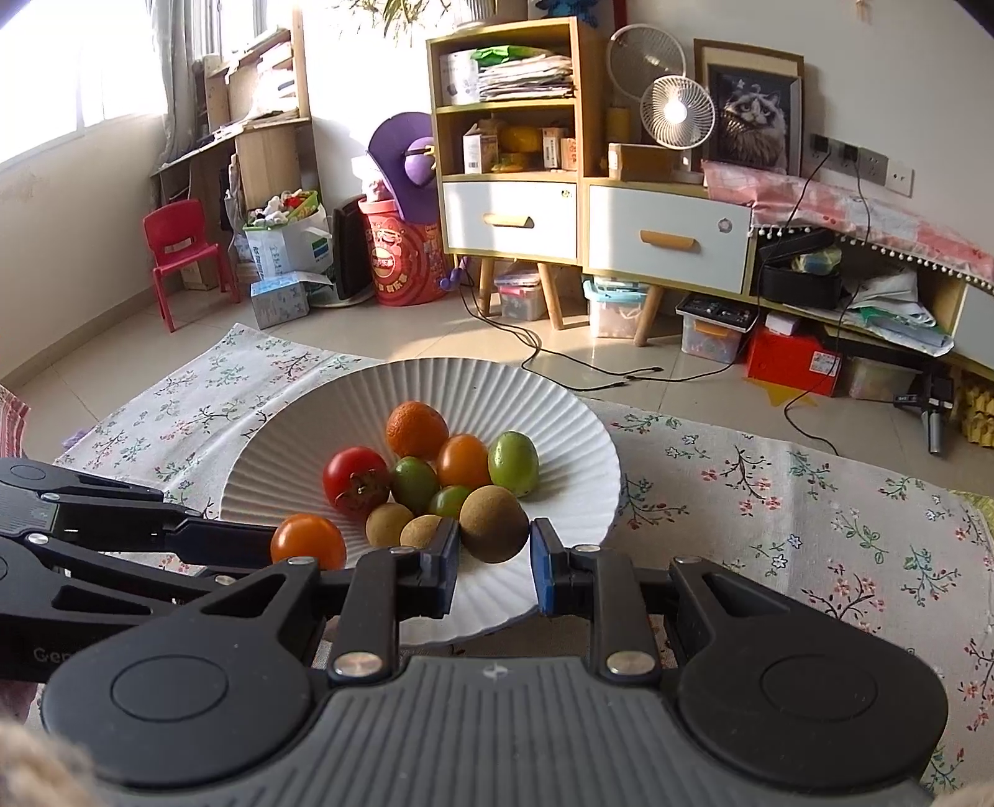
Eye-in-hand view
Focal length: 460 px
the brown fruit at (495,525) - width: 23 millimeters
